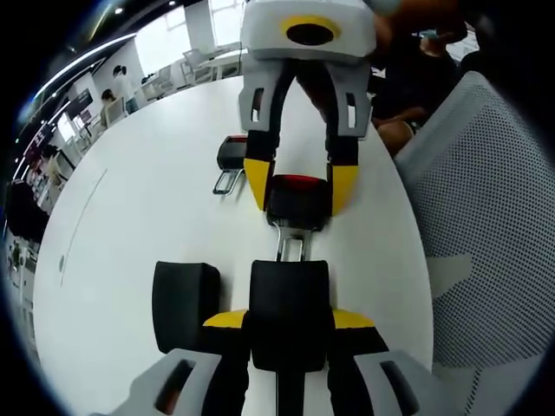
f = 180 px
1. For this image, determine the depth of point (228, 143). Use cm. Roughly is fine. Use a full sentence.
The estimated depth of point (228, 143) from the camera is 20 centimeters.
2. Need depth of point (228, 189) from the camera. Use cm. Roughly is fine. Use a full sentence.
The image puts point (228, 189) at a depth of 19 centimeters.
3. point (218, 226) vs point (265, 116), which is further away
Use a full sentence.
Of point (218, 226) and point (265, 116), the more remote from the camera is point (218, 226).
4. Could you check which is nearer to the camera, point (159, 207) or point (401, 355)? Use a full sentence.
Of point (159, 207) and point (401, 355), the lower depth value goes to point (401, 355).
